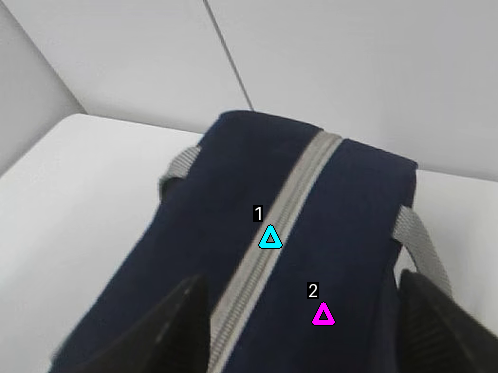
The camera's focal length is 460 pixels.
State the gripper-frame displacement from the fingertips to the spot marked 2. right by 0.010 metres / down by 0.047 metres / forward by 0.060 metres
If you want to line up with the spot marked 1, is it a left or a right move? left
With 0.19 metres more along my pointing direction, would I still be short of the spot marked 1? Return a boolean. false
